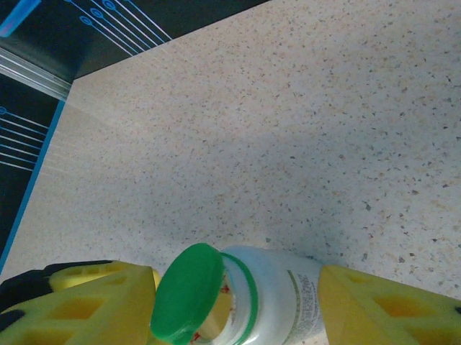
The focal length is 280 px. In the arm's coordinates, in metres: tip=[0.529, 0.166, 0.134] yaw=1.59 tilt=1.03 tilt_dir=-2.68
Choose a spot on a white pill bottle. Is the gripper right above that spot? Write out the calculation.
White pill bottle: at (281, 295)
Spot straight below the gripper: (291, 285)
Offset right in the picture ≈ -0.003 m
Offset up in the picture ≈ -0.004 m
Picture right, in the arm's axes = (cos(yaw), sin(yaw)) = (cos(1.59), sin(1.59)) = (-0.019, 1.000)
Picture up, in the arm's axes = (-sin(yaw), cos(yaw)) = (-1.000, -0.019)
Move = offset right × picture right + offset up × picture up = -0.003 × (-0.019, 1.000) + (-0.004) × (-1.000, -0.019) = (0.004, -0.003) m
New position = tip + move = (0.529, 0.166) + (0.004, -0.003) = (0.533, 0.163) m
Distance to move = √(0.004² + (-0.003)²) = 0.005 m
Lined up (within 0.02 m)? 0.005 < 0.02, so yes
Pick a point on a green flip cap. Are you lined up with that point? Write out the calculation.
Green flip cap: at (189, 295)
Spot straight below the gripper: (291, 285)
Offset right in the picture ≈ -0.020 m
Offset up in the picture ≈ -0.005 m
Picture right, in the arm's axes = (cos(yaw), sin(yaw)) = (cos(1.59), sin(1.59)) = (-0.019, 1.000)
Picture up, in the arm's axes = (-sin(yaw), cos(yaw)) = (-1.000, -0.019)
Move = offset right × picture right + offset up × picture up = -0.020 × (-0.019, 1.000) + (-0.005) × (-1.000, -0.019) = (0.005, -0.020) m
New position = tip + move = (0.529, 0.166) + (0.005, -0.020) = (0.534, 0.146) m
Distance to move = √(0.005² + (-0.020)²) = 0.021 m
Lined up (within 0.02 m)? 0.021 ≥ 0.02, so no
